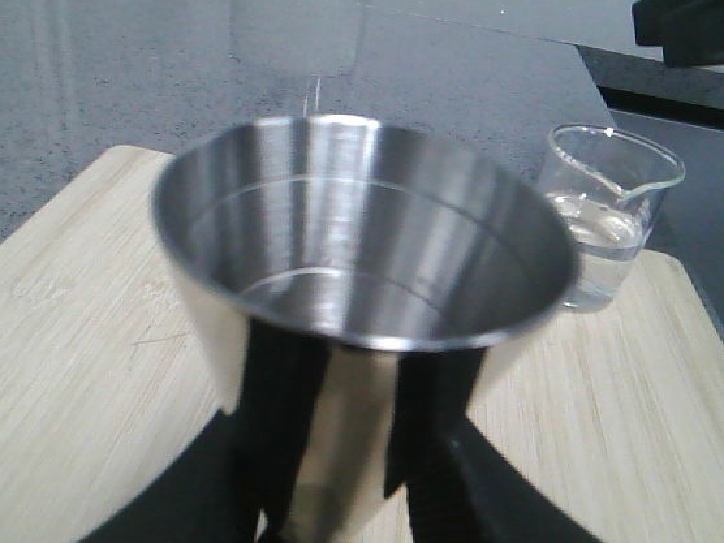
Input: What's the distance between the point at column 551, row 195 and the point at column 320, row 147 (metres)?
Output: 0.170
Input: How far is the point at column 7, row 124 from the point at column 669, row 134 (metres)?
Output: 0.689
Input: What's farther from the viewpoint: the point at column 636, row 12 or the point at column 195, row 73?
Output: point at column 195, row 73
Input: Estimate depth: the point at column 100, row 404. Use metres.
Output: 0.187
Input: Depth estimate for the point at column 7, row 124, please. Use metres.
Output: 0.352
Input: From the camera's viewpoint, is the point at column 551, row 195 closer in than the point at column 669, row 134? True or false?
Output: true
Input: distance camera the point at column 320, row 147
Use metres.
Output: 0.100
